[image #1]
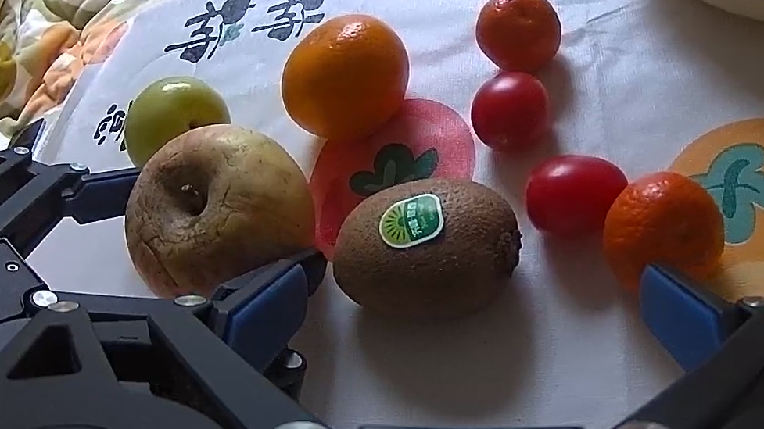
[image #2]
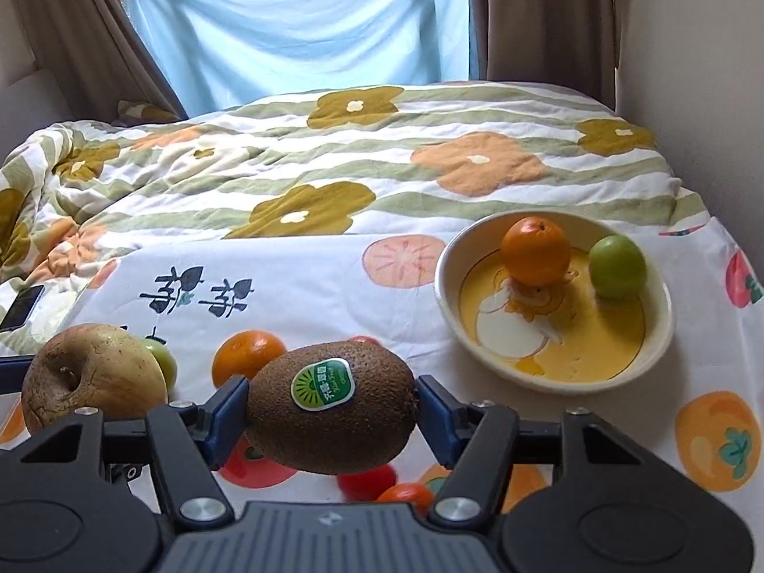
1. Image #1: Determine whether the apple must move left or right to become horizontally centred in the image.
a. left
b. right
b
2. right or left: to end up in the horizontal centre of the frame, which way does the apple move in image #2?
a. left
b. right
a
